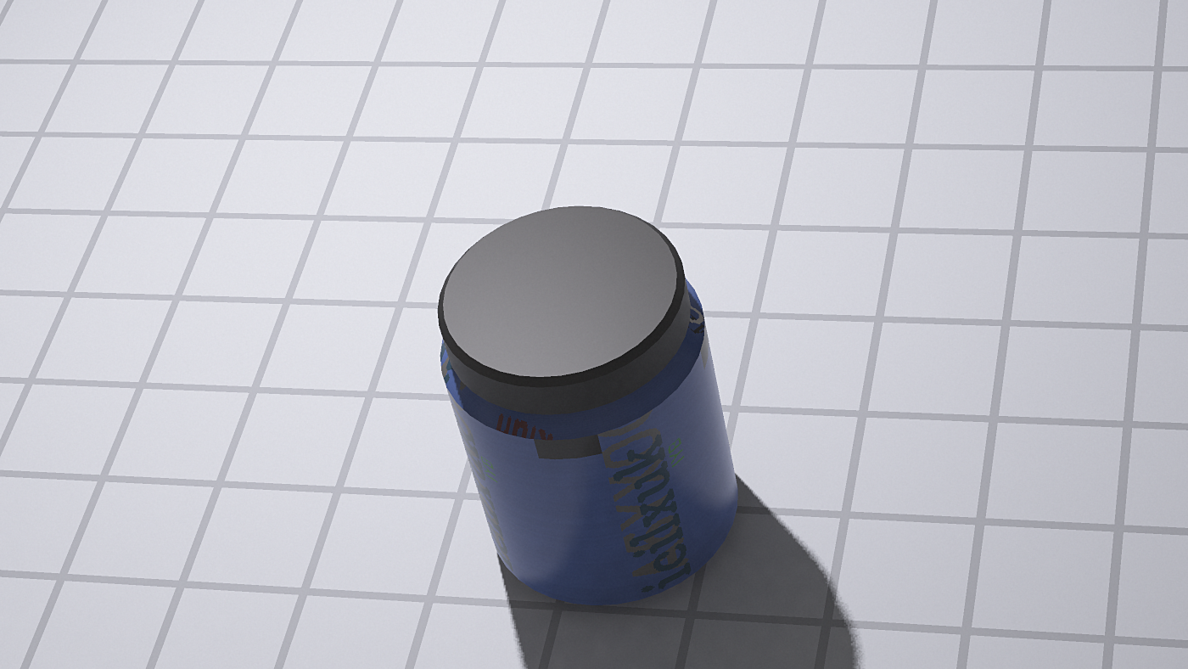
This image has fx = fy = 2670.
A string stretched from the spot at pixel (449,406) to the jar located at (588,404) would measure 0.14 meters.
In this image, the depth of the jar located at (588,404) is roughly 0.72 meters.
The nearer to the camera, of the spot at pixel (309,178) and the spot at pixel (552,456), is the spot at pixel (552,456).
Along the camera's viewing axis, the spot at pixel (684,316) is 0.73 meters out.
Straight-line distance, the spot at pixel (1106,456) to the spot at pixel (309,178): 0.30 meters.
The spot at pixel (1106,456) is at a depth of 0.79 meters.
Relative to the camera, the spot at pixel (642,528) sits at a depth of 0.75 meters.
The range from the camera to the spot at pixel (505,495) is 0.75 meters.
